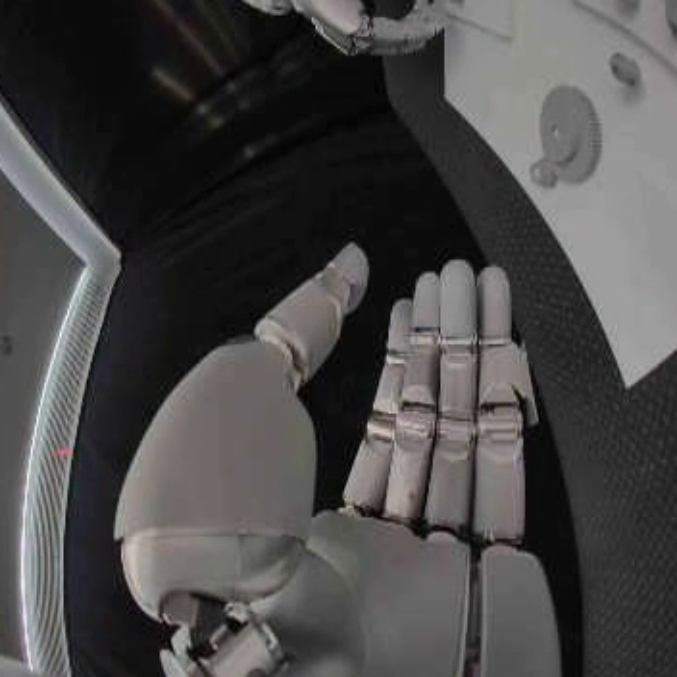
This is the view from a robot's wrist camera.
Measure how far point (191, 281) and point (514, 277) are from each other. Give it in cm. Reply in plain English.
Just about 118.9 centimetres.

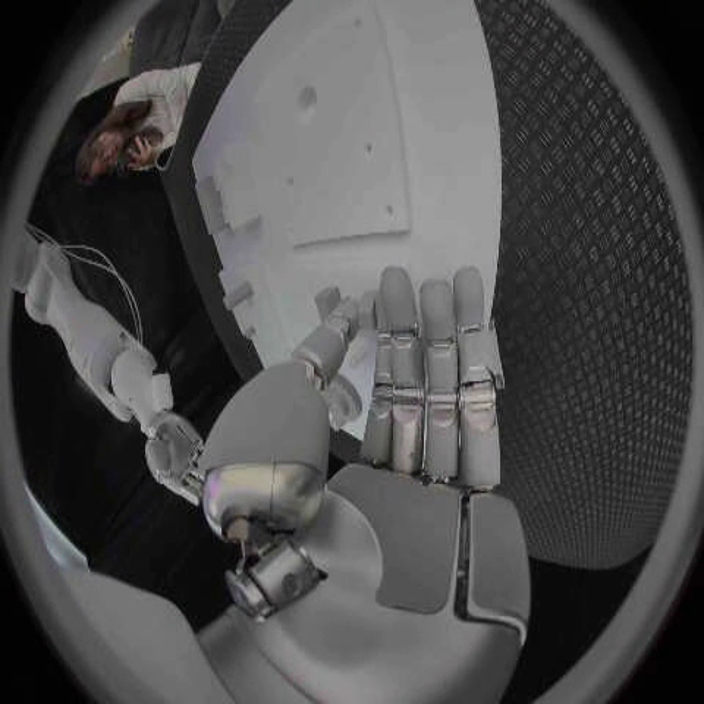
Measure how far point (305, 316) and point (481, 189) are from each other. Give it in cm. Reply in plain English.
Just about 17.8 centimetres.

